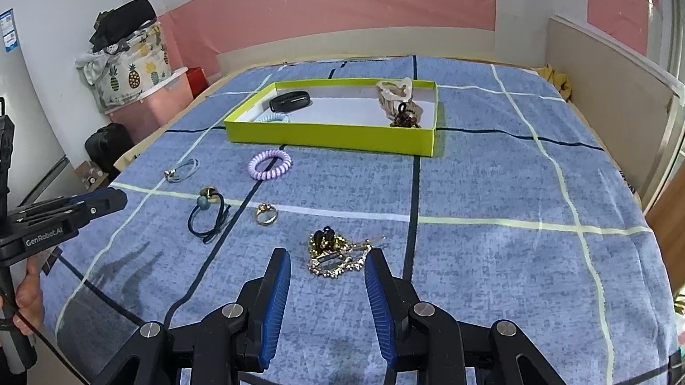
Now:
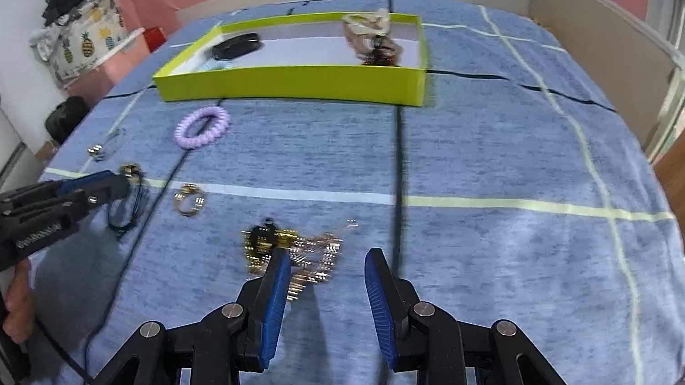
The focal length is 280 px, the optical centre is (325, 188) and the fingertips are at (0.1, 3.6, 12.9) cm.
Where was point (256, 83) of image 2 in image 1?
[310, 135]
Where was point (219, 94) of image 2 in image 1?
[280, 141]
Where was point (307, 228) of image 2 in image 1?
[351, 234]
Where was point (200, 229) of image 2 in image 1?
[274, 233]
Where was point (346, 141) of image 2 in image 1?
[378, 180]
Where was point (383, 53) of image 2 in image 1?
[407, 115]
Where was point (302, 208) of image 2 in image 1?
[347, 222]
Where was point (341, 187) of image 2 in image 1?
[374, 209]
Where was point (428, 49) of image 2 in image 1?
[442, 109]
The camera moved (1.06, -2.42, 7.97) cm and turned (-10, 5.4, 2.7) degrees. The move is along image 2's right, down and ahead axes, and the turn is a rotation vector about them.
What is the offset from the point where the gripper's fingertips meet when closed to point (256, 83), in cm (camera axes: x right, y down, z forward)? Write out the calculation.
In image 1: (310, 135)
Lens distortion: too large to triangulate
Estimated depth ≈ 22.5 cm
Right of the camera ≈ -6.0 cm
Down from the camera ≈ -9.1 cm
From the fingertips = (right, down, depth) - fingertips = (-6.0, -9.1, 22.5) - (0.1, 3.6, 12.9) = (-6.1, -12.7, 9.6) cm
Is that point where the fingertips would close? no
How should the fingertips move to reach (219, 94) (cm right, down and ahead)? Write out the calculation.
In image 1: (280, 141)
Lens distortion: too large to triangulate
Estimated depth ≈ 24.5 cm
Right of the camera ≈ -10.2 cm
Down from the camera ≈ -9.0 cm
From the fingertips = (right, down, depth) - fingertips = (-10.2, -9.0, 24.5) - (0.1, 3.6, 12.9) = (-10.3, -12.6, 11.6) cm
Is that point where the fingertips would close? no
